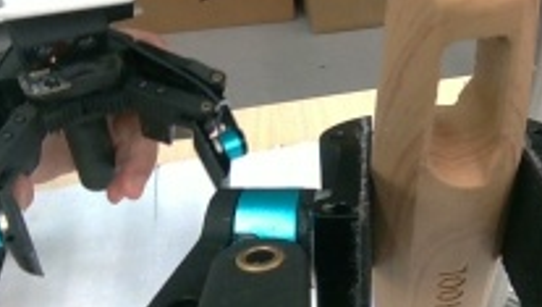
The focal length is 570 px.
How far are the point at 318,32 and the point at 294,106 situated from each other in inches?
54.84

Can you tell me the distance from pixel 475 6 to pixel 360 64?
1822 mm

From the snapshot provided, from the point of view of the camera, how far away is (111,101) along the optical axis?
0.327 metres

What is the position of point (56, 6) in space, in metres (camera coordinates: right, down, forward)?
(-0.100, -0.070, 0.293)

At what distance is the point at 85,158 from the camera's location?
364 millimetres

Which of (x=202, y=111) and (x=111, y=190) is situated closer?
(x=202, y=111)

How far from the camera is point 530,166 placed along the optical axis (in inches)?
3.28

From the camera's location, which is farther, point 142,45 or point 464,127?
point 142,45

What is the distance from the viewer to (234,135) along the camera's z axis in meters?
0.314

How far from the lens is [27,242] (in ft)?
0.930

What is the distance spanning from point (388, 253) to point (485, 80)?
0.122 ft

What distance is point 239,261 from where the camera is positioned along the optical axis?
72 millimetres

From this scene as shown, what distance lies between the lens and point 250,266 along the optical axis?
7.1 centimetres

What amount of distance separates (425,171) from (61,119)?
274 millimetres

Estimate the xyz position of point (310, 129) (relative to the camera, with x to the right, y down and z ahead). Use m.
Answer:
(0.045, -0.026, 0.626)

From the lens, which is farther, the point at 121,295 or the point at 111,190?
the point at 121,295

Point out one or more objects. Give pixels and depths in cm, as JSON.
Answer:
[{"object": "wooden handle", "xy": [456, 156], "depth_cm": 8.7}]

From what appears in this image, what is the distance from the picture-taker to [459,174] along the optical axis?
0.086m
